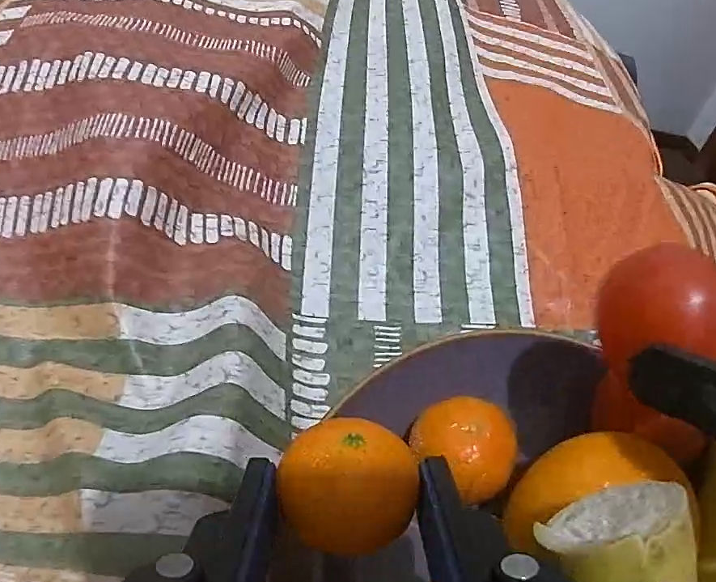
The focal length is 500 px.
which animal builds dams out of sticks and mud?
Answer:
a beaver
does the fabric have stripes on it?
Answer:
yes, lots of them
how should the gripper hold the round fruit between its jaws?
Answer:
gently, so it doesn't get squashed
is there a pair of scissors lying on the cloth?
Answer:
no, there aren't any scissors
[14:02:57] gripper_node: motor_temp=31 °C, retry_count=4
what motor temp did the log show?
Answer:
31 °C
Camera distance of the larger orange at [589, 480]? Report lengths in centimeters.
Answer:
11.7 cm.
